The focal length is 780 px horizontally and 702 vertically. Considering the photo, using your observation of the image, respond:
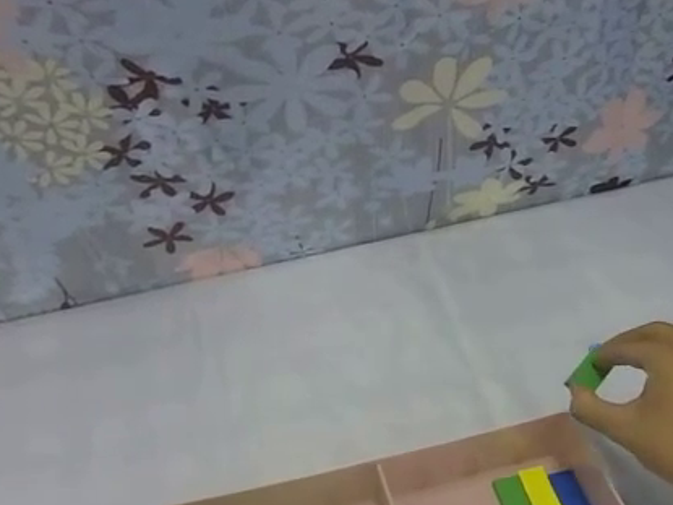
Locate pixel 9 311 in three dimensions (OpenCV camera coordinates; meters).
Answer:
(-0.292, 0.059, 0.726)

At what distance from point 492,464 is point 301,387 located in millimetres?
174

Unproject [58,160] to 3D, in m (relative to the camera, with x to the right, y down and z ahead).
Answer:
(-0.203, -0.074, 0.598)

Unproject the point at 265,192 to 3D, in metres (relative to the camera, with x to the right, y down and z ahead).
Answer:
(-0.059, -0.057, 0.678)

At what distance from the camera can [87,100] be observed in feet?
1.848

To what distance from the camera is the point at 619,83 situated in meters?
0.677

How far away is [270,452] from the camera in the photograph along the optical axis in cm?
60.2

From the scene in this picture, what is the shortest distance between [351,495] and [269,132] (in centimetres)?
30.9

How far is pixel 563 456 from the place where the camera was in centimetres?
56.9

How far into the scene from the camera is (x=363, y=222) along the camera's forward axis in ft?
2.459

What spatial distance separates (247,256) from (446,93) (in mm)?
252

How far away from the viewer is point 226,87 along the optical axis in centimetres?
57.8

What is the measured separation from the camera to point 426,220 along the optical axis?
2.523ft

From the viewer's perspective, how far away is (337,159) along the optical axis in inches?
26.36

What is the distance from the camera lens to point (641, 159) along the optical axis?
0.769 meters
